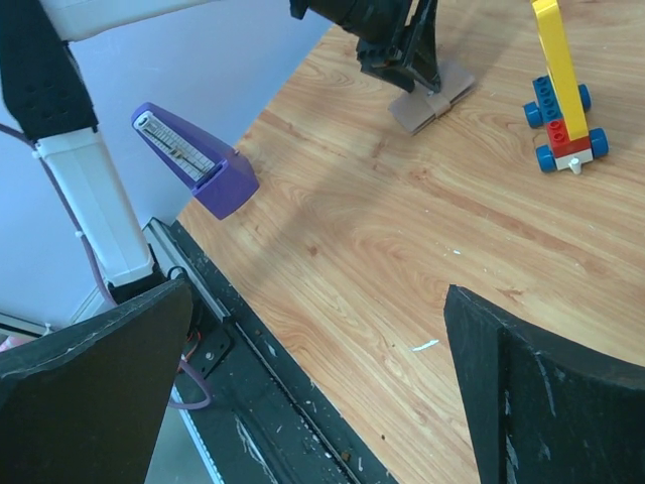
Quick check: how far is the point at (641, 68) from the point at (258, 154) (inches)?
Answer: 21.8 in
How far away does the point at (258, 154) sit from the point where this was shot (inches)?
Answer: 30.2 in
Depth estimate for the point at (14, 31), please. (Unit: inches)
Answer: 13.3 in
